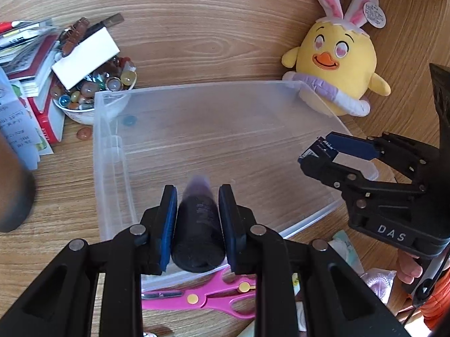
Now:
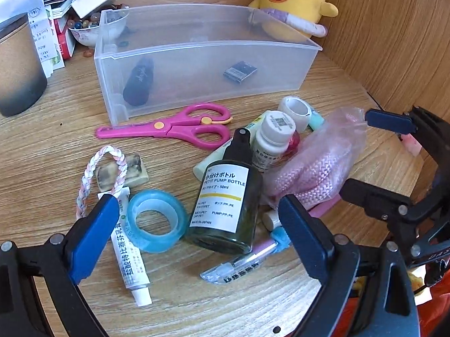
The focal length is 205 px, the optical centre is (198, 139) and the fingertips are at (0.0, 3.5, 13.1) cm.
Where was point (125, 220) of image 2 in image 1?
out of view
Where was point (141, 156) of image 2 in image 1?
[175, 328]
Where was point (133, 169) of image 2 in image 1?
out of view
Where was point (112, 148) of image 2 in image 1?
out of view
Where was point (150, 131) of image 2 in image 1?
[183, 306]
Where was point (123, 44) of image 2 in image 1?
[129, 122]
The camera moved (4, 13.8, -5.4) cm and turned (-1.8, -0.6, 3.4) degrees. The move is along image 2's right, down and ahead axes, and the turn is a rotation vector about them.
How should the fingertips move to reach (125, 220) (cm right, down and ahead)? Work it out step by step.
Same point in image 1: out of view, so can't triangulate
Depth ~ 11.4 cm
Right of the camera ~ -4.5 cm
Down from the camera ~ 5.0 cm
From the fingertips = (right, down, depth) - fingertips = (-4.5, 5.0, 11.4) - (0.0, 3.5, 13.1) = (-4.5, 1.5, -1.7) cm
Between the fingers? maybe
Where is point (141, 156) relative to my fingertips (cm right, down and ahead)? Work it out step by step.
Same point in image 1: (175, 328)
Lens distortion: too large to triangulate
Depth ~ 17.2 cm
Right of the camera = (x - centre x) * depth / focal length = (141 - 198) * 17.2 / 205 = -4.8 cm
Down from the camera = (y - centre y) * depth / focal length = (156 - 139) * 17.2 / 205 = 1.4 cm
From the fingertips = (right, down, depth) - fingertips = (-4.8, 1.4, 17.2) - (0.0, 3.5, 13.1) = (-4.8, -2.1, 4.1) cm
Between the fingers? no
